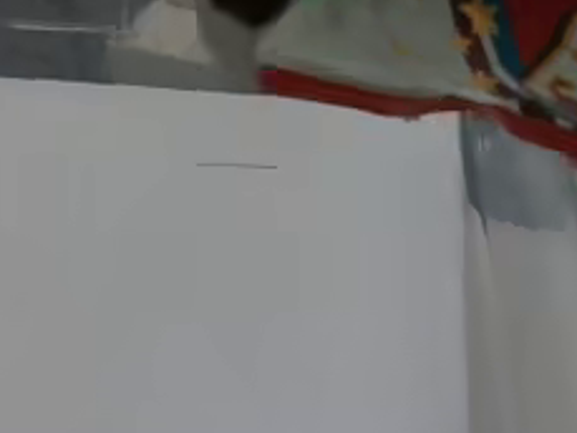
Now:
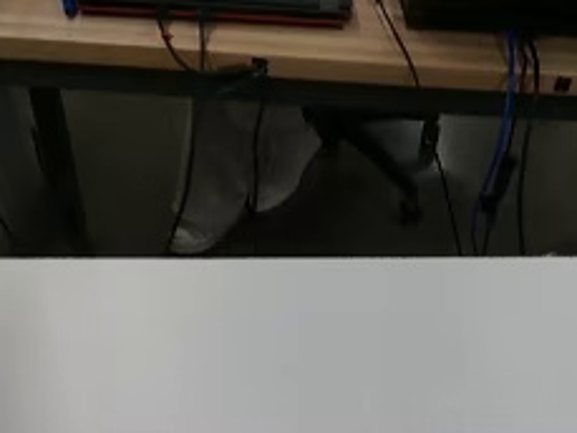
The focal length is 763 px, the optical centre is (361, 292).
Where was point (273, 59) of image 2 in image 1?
out of view
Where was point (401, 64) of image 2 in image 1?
out of view
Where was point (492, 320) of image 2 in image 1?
out of view
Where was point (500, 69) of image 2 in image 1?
out of view
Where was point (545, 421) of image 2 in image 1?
out of view
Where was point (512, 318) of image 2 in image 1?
out of view
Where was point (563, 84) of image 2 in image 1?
out of view
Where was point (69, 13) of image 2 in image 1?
out of view
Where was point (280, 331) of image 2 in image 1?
out of view
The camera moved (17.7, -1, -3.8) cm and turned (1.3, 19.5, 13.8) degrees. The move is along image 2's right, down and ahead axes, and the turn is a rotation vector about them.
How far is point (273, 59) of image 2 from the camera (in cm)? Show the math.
Match in image 1: out of view, so can't triangulate
Depth by eye ≈ 95.5 cm
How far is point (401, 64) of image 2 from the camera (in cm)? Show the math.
Match in image 1: out of view, so can't triangulate
Depth by eye ≈ 96.8 cm
